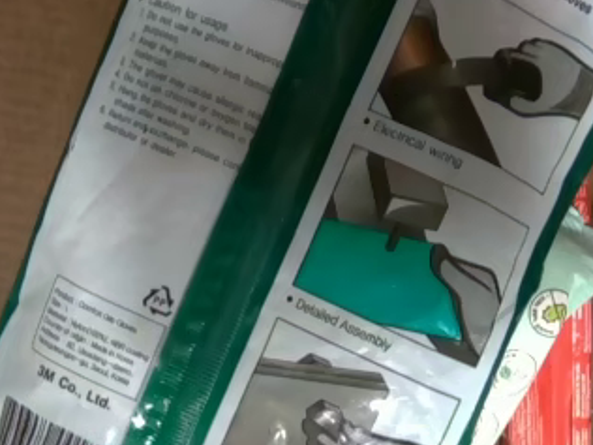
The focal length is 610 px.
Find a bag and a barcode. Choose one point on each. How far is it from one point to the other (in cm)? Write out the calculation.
Bag: at (456, 36), depth ≈ 14.6 cm
Barcode: at (32, 440), depth ≈ 16.2 cm
Gap in the image plane ≈ 14.9 cm
Depth gap = 16.2 − 14.6 = 1.6 cm
Straight-line distance = √(gap in the image plane² + depth gap²) = √(14.9² + 1.6²) = 15.0 cm
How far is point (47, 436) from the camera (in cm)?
16.1
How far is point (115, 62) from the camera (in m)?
0.16
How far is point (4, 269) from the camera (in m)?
0.18
